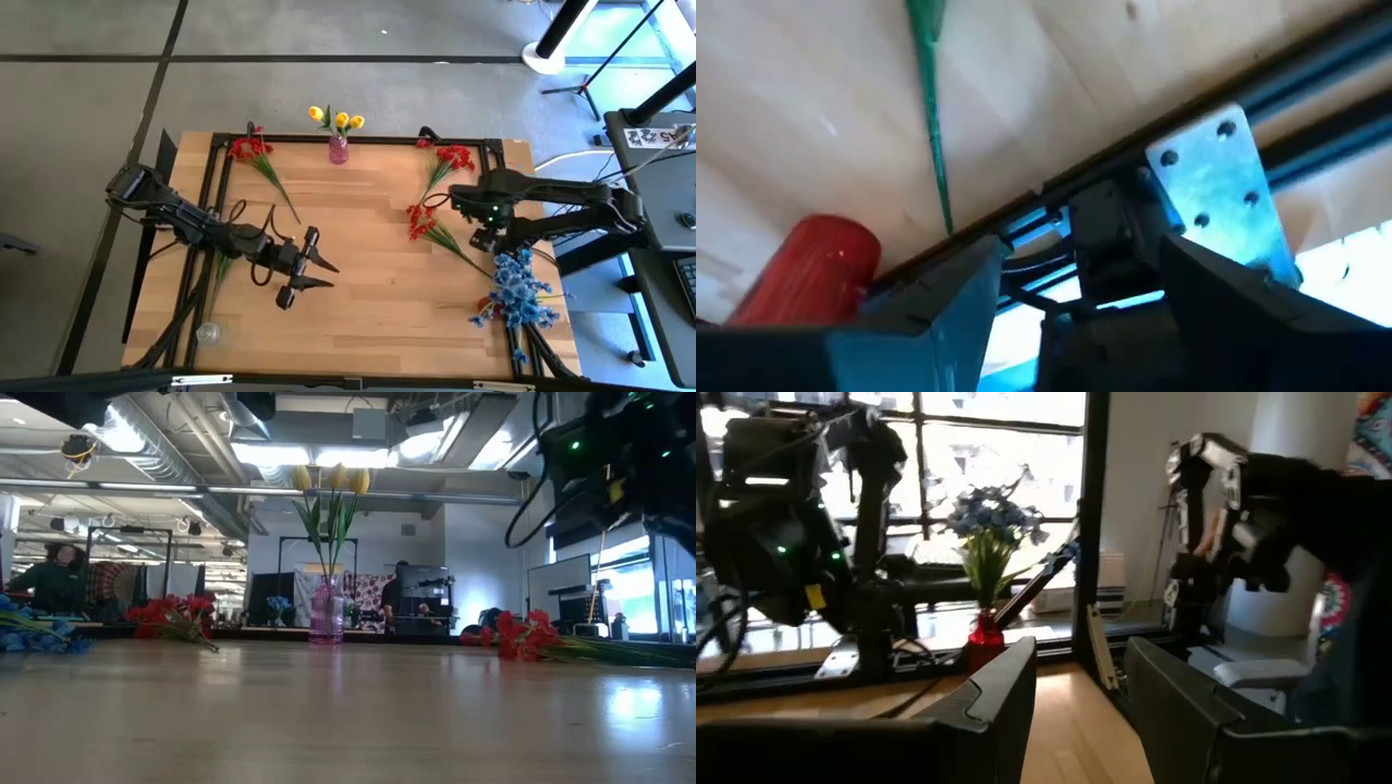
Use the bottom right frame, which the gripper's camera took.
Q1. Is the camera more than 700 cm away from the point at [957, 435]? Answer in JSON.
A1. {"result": false}

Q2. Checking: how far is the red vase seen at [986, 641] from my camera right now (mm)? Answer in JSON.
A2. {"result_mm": 606}

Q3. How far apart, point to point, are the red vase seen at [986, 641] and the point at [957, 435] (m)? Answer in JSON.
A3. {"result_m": 2.888}

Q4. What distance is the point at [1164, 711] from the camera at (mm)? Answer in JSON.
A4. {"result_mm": 75}

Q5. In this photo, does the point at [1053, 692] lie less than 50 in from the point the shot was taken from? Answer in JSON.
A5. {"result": true}

